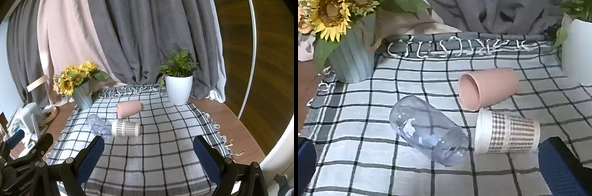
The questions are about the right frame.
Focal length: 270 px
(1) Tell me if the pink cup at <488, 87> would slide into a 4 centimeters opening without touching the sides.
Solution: no
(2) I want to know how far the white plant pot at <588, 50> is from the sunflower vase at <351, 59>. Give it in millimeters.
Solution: roughly 527 millimeters
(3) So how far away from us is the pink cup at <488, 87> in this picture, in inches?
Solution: roughly 18.9 inches
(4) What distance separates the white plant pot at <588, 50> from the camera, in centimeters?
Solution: roughly 51.0 centimeters
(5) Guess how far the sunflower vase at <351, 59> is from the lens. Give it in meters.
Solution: roughly 0.587 meters
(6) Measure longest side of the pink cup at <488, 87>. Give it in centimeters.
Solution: roughly 12.4 centimeters
